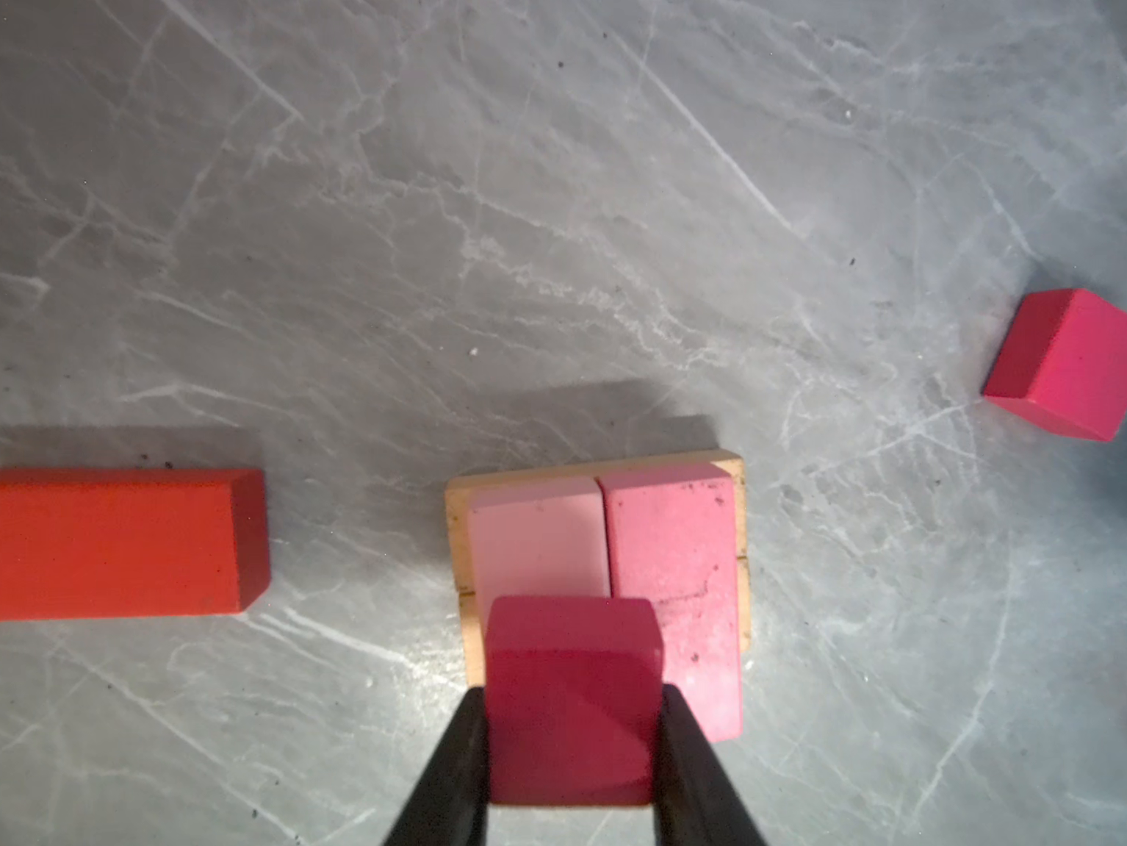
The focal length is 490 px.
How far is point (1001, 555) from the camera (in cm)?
15.5
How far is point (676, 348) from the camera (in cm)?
13.4
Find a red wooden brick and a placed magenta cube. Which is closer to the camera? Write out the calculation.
Red wooden brick: pixel (572, 650), depth ≈ 8.0 cm
Placed magenta cube: pixel (1077, 350), depth ≈ 13.2 cm
Comparison: 8.0 < 13.2
Closer to the camera: red wooden brick
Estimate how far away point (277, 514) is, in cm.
12.8
